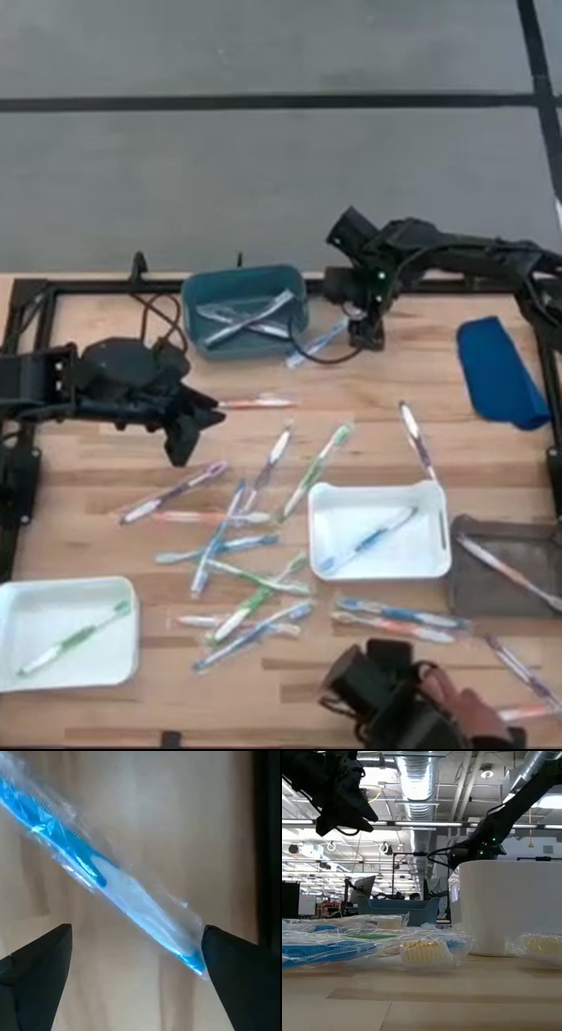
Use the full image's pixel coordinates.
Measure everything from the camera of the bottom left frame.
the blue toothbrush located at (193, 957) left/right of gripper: right
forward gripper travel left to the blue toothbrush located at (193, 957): 0.5 centimetres
